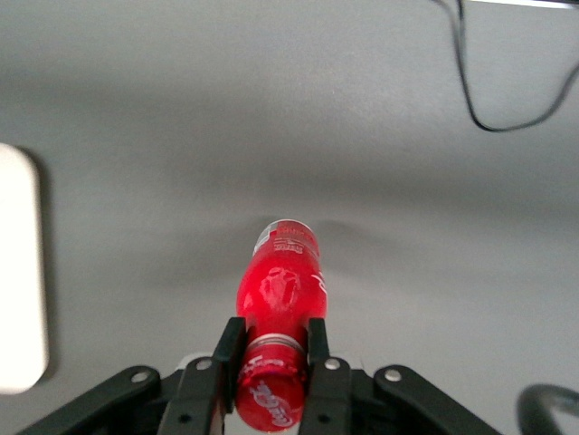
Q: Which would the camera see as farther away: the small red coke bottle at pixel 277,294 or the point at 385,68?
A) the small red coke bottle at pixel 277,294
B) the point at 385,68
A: B
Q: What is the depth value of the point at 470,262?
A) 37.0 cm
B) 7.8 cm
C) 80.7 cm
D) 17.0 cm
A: A
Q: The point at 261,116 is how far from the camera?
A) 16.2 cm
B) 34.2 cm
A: B
